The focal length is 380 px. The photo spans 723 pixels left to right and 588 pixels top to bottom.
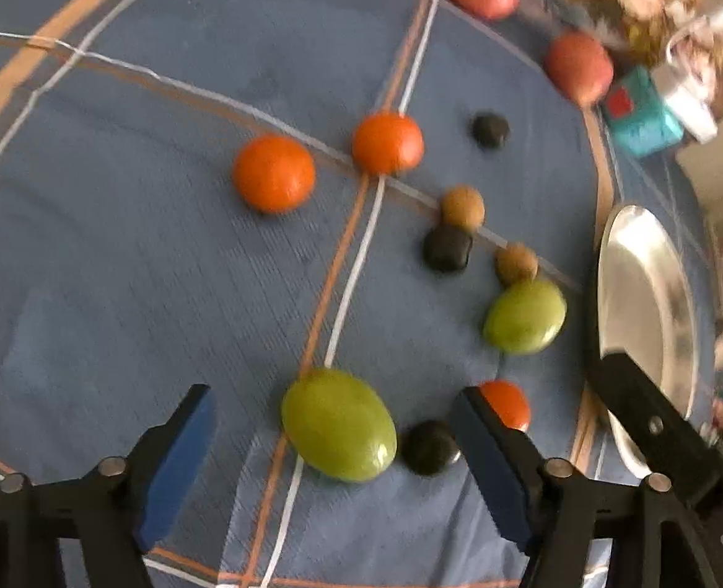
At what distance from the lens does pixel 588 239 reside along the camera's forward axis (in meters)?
0.270

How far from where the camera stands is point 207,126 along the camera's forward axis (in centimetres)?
16.5

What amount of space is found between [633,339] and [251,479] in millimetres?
335

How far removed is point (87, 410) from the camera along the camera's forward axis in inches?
4.78

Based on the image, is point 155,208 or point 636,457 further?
point 636,457

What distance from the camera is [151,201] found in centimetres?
14.8

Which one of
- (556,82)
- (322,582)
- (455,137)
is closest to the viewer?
(322,582)

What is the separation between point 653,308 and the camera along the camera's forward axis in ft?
1.022

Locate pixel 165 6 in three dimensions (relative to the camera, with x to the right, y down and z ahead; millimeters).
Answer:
(-119, -181, 164)

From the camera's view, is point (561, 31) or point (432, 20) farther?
point (561, 31)

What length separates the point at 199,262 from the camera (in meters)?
0.154

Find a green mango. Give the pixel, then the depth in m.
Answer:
[338, 425], 0.136 m

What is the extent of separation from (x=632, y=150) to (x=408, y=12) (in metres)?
0.322

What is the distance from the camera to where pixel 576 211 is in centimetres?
26.8

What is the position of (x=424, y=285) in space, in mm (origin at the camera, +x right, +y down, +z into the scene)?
(33, -5, 198)

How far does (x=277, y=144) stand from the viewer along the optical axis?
152 millimetres

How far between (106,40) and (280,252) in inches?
6.70

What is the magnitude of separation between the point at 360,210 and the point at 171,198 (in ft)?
0.306

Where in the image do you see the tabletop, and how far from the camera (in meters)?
(91, 234), 0.134 meters
